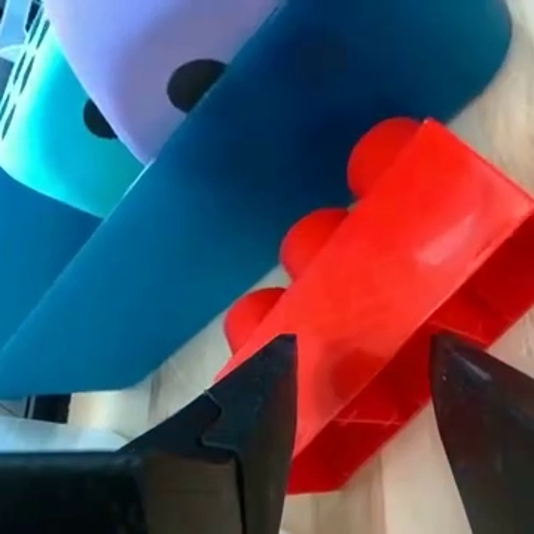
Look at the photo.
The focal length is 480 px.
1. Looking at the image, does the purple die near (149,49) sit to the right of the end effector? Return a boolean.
false
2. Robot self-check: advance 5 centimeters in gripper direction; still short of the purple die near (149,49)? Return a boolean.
false
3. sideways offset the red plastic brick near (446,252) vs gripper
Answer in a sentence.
Seen from the wrist camera, the red plastic brick near (446,252) is offset from the fingertips by 1.4 centimeters right.
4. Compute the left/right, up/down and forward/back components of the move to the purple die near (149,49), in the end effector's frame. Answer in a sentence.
Measured from the fingertips in gripper coordinates, the purple die near (149,49) lies 4.9 centimeters left, 6.5 centimeters up and 2.0 centimeters forward.
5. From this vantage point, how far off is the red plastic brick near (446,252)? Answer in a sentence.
The estimated depth of the red plastic brick near (446,252) from the camera is 9.8 centimeters.
